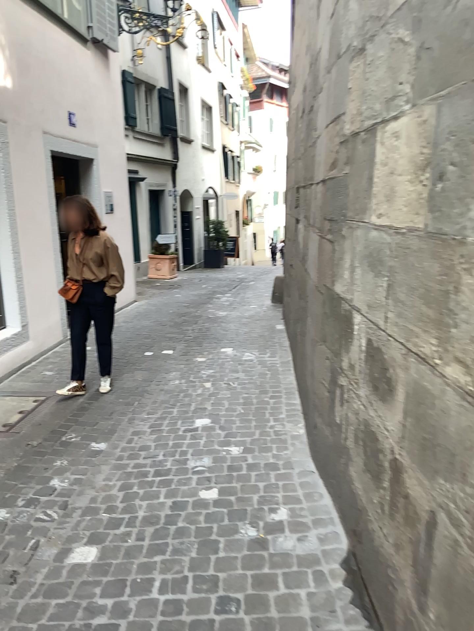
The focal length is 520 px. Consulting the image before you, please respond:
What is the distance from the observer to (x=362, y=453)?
80.8 inches

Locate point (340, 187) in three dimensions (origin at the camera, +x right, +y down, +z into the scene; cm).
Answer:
(50, -58, 250)

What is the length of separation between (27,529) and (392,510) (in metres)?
1.78

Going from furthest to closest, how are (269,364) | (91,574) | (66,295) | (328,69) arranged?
(269,364), (66,295), (328,69), (91,574)

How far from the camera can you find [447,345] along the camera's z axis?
135cm

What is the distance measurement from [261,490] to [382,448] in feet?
3.63

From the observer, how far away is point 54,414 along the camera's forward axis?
384cm

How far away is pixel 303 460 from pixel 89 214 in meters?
2.55

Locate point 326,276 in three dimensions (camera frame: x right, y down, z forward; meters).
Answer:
(0.47, -0.17, 2.71)

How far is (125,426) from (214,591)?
177 centimetres

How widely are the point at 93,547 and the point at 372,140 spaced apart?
2089 mm

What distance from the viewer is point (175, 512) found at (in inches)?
102

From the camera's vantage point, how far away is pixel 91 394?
4.20 m

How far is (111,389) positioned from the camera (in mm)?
4391

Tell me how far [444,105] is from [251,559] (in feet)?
6.13

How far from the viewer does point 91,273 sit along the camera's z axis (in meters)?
4.10

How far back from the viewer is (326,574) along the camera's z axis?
6.87 feet

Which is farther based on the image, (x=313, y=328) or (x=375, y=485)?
(x=313, y=328)

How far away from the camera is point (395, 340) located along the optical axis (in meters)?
1.70

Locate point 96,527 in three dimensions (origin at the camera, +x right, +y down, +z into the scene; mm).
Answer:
(-669, 1050, 2512)

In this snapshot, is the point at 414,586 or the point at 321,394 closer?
the point at 414,586

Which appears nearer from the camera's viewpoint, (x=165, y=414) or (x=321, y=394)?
(x=321, y=394)

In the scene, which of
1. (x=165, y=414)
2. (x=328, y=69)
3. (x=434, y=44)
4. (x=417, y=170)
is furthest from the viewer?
(x=165, y=414)
